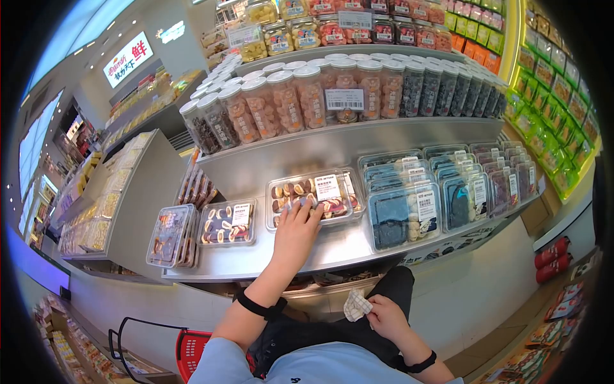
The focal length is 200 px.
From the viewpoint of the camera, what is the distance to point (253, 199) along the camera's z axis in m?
0.600

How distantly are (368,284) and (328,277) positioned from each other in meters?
0.270

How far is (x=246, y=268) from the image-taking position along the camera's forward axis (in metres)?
0.530

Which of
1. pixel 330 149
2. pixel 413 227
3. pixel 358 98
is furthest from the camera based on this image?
pixel 330 149

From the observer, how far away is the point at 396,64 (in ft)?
1.105

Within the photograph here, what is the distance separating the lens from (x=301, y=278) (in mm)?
977

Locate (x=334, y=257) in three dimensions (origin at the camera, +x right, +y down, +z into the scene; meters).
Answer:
(0.083, 0.186, 0.622)

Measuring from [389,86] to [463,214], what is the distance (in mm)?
413

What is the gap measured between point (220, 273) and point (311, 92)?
1.806 ft

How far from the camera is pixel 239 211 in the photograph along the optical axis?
0.580 metres

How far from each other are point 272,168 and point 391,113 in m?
0.393

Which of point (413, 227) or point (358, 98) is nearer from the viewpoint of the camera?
point (358, 98)

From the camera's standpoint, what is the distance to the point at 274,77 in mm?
359

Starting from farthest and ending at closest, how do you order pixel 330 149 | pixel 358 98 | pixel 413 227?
pixel 330 149 > pixel 413 227 > pixel 358 98

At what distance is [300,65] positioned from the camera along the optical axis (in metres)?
0.378

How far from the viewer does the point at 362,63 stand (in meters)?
0.347

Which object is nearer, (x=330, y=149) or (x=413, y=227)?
(x=413, y=227)

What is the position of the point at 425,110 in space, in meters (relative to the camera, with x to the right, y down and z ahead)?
(0.320, -0.245, 0.431)

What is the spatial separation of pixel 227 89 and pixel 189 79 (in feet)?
7.796

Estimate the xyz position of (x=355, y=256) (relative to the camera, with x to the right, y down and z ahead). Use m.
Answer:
(0.152, 0.181, 0.612)

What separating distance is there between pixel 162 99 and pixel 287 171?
2124 mm

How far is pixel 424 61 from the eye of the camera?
0.357 metres

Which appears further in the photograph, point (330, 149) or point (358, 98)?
point (330, 149)
